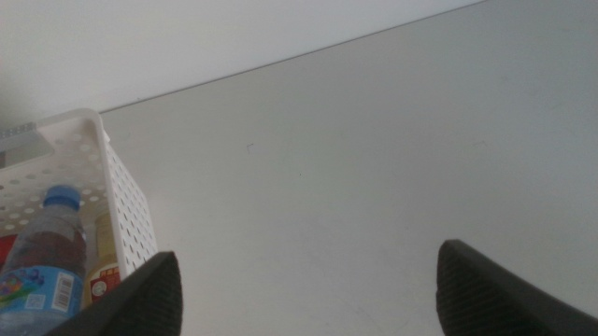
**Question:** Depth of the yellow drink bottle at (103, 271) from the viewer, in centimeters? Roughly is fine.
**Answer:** Judging by eye, the yellow drink bottle at (103, 271) is 39 cm from the camera.

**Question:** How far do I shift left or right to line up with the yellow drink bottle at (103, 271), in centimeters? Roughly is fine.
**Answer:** Measured sideways from the fingers, the position of the yellow drink bottle at (103, 271) is 18 cm left.

